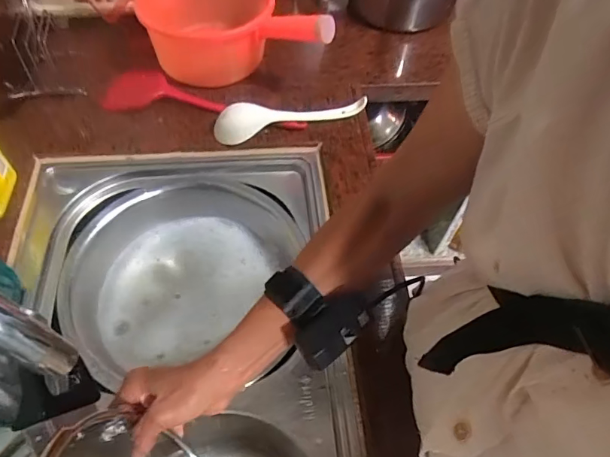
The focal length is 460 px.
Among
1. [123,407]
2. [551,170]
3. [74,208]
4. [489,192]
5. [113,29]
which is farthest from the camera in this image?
[113,29]

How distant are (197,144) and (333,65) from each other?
29.0 centimetres

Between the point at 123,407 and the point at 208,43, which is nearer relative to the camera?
the point at 123,407

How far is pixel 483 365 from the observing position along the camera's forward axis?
0.334m

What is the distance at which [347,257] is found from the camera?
1.371ft

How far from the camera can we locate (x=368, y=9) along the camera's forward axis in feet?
2.872

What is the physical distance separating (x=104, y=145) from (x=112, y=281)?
0.219m

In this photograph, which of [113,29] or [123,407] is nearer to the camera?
[123,407]

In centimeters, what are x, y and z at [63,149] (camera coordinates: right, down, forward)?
(-37.2, -12.2, 67.7)

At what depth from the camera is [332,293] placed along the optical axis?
414 mm

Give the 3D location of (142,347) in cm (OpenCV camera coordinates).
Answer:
(-21.8, 16.0, 59.6)

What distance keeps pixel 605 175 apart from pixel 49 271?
0.606 metres

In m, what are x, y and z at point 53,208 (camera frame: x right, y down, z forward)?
(-0.363, -0.028, 0.633)

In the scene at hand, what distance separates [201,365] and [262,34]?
507 millimetres

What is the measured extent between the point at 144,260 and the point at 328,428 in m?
0.360

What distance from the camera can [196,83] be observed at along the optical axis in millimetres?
737

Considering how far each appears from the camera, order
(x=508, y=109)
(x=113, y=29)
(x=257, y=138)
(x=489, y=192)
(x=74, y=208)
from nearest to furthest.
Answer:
(x=508, y=109) < (x=489, y=192) < (x=74, y=208) < (x=257, y=138) < (x=113, y=29)

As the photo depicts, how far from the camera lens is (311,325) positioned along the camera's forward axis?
38.8cm

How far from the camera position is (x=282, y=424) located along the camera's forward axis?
0.504 meters

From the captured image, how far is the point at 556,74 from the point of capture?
0.709 feet

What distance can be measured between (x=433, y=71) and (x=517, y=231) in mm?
640

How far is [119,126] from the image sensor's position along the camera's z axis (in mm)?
694

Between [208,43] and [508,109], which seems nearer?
[508,109]
